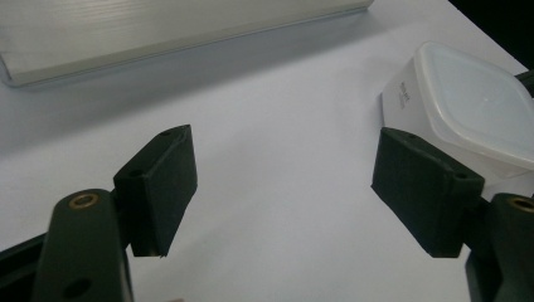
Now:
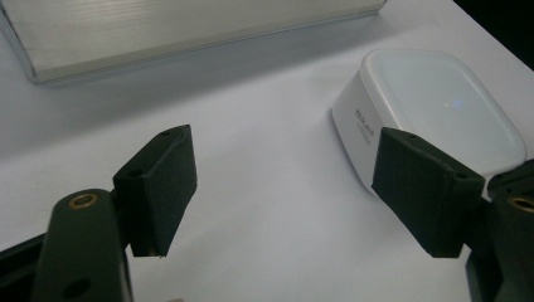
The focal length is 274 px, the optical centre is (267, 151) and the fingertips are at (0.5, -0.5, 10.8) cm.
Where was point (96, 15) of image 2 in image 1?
[76, 16]
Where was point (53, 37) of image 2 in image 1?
[29, 39]
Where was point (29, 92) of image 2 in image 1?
[7, 96]
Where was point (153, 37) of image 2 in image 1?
[137, 37]
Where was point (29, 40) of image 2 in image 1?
[4, 43]
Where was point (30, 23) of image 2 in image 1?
[6, 25]
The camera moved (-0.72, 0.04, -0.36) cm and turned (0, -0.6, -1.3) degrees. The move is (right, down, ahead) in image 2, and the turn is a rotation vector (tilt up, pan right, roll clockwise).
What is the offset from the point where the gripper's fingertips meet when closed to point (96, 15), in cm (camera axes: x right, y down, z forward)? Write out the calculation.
Same point in image 1: (76, 16)
Lens distortion: small
With the camera's turn undone = (76, 16) rotated by (0, 0.6, 1.3) degrees = (83, 13)
Shift in x = 83 - 96 = -13 px
Pixels from centre = 83 - 267 = -184 px
Depth = (focal length · move right - pixels from centre · move ahead) / shift = (274 · (-0.72) - (-184) · (-0.36)) / (-13) = (-197.28 - 66.24) / (-13) = -263.52 / (-13) = 20.3 cm
Right of the camera = (x - centre x) · depth / focal length = (96 - 267) · 20.3 / 274 = -12.7 cm
Down from the camera = (y - centre y) · depth / focal length = (15 - 151) · 20.3 / 274 = -10.1 cm
Offset = (right, down, depth) - fingertips = (-12.7, -10.1, 20.3) - (0.5, -0.5, 10.8) = (-13.2, -9.6, 9.5) cm
Is that point where the fingertips would close? no
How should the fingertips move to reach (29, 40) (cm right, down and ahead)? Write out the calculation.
Same point in image 1: (4, 43)
Lens distortion: small
With the camera's turn undone = (4, 43) rotated by (0, 0.6, 1.3) degrees = (12, 38)
Shift in x = 12 - 29 = -17 px
Pixels from centre = 12 - 267 = -255 px
Depth = (focal length · move right - pixels from centre · move ahead) / shift = (274 · (-0.72) - (-255) · (-0.36)) / (-17) = (-197.28 - 91.8) / (-17) = -289.08 / (-17) = 17.0 cm
Right of the camera = (x - centre x) · depth / focal length = (29 - 267) · 17.0 / 274 = -14.8 cm
Down from the camera = (y - centre y) · depth / focal length = (40 - 151) · 17.0 / 274 = -6.9 cm
Offset = (right, down, depth) - fingertips = (-14.8, -6.9, 17.0) - (0.5, -0.5, 10.8) = (-15.3, -6.4, 6.2) cm
Is that point where the fingertips would close? no
